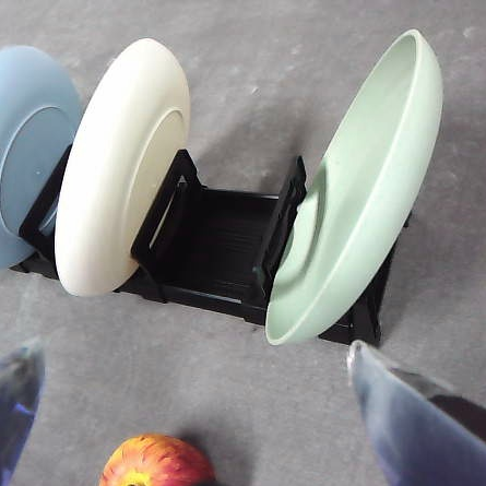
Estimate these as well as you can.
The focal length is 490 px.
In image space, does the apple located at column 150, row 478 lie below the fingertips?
Yes.
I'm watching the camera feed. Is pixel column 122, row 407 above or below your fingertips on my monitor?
Pixel column 122, row 407 appears below the fingertips in the frame.
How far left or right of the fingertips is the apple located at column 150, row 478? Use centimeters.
Looks like 2.9 centimeters left.
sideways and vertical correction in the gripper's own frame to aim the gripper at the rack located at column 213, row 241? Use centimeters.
You'd move 1.3 centimeters right and 7.2 centimeters down.
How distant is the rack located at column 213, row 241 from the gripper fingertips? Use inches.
I'd put it at 12.3 inches.
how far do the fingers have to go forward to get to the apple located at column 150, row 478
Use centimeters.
Around 11.2 centimeters to go.
